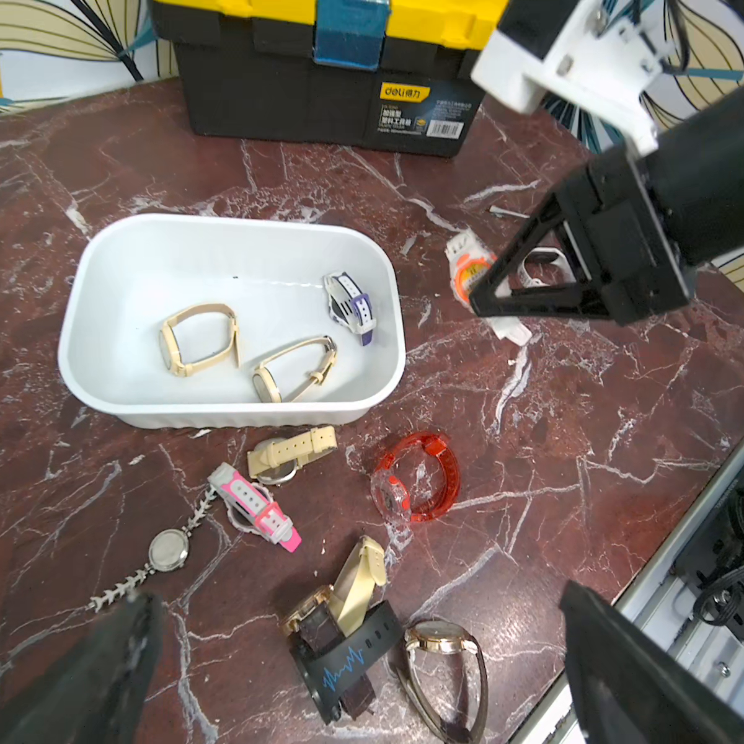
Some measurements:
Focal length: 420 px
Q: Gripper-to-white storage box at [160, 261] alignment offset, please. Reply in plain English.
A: 177 millimeters to the left and 1 millimeter up in the tool frame.
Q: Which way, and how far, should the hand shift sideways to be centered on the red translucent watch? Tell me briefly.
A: It comes to 24 millimeters to the right.
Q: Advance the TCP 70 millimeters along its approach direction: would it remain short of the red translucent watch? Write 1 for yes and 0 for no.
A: 1
